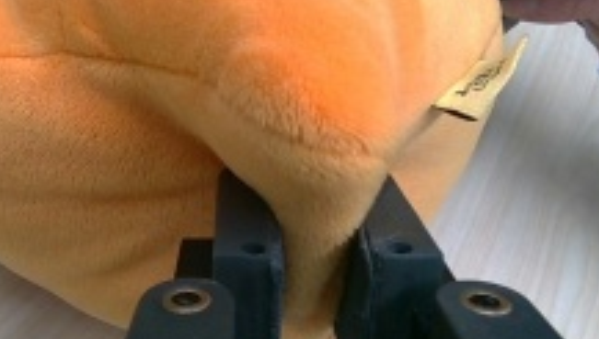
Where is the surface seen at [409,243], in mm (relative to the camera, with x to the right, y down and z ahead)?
(14, 10, 80)

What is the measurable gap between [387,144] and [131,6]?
4.1cm

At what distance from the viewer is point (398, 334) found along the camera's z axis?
0.078 meters

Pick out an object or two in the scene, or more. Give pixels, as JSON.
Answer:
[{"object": "small tan label", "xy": [481, 86]}]

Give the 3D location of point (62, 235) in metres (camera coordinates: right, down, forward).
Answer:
(-0.043, 0.012, 0.104)

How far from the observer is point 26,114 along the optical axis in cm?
9.1

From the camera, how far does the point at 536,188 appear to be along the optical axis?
283 millimetres

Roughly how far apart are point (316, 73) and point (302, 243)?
0.024 m

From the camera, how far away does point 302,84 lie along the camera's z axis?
77 millimetres

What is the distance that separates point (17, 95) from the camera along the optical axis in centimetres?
9.0

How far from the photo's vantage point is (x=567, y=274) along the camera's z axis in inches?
10.13

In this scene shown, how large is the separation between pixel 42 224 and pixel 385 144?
0.062 m

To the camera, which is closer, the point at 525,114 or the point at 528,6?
the point at 528,6

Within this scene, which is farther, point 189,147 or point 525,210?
point 525,210

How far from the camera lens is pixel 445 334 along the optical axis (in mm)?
68

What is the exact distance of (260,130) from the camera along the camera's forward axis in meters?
0.079
